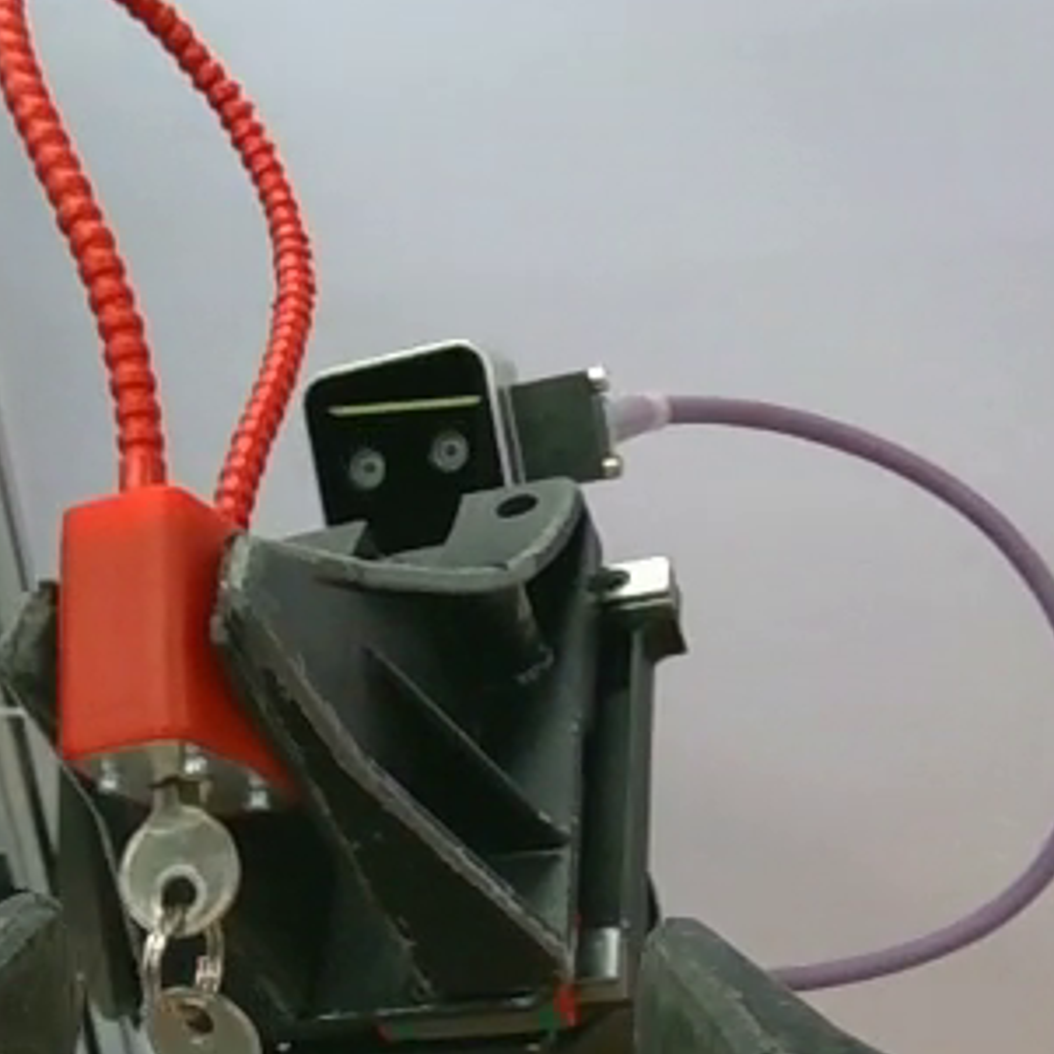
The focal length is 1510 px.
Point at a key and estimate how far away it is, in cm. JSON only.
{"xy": [183, 856], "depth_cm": 17.6}
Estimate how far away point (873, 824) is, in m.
0.719
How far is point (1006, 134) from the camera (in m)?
0.591
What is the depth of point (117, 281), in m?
0.181
